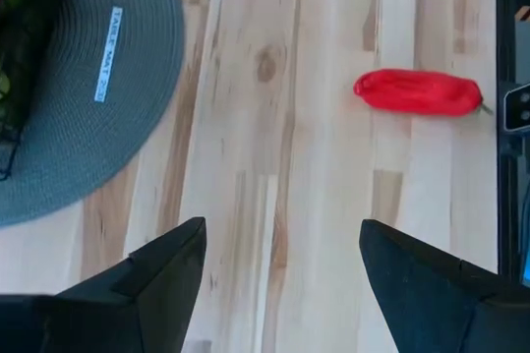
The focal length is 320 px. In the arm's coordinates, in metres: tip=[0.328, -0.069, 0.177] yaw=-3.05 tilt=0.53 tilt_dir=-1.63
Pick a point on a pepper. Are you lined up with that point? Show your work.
Pepper: at (419, 92)
Where the gripper would land: (254, 235)
Offset right in the image ≈ 0.152 m
Offset up in the image ≈ 0.131 m
Image right, in the arm's axes = (cos(yaw), sin(yaw)) = (cos(-3.05), sin(-3.05)) = (-0.996, -0.091)
Image up, in the arm's axes = (-sin(yaw), cos(yaw)) = (0.091, -0.996)
Move = offset right · image right + offset up · image up = 0.152 · (-0.996, -0.091) + 0.131 · (0.091, -0.996) = (-0.139, -0.144) m
Target = tip + move = (0.328, -0.069) + (-0.139, -0.144) = (0.189, -0.213) m
Distance to move = √((-0.139)² + (-0.144)²) = 0.200 m
Lined up (within 0.02 m)? 0.200 ≥ 0.02, so no
